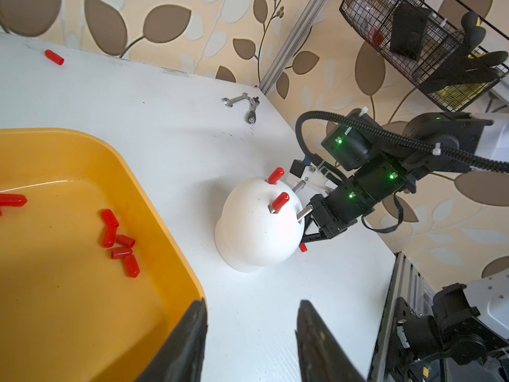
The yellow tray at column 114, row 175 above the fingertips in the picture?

yes

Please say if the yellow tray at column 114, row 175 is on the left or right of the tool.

left

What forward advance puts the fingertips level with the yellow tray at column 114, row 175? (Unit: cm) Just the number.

15.9

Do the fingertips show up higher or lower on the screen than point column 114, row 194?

lower

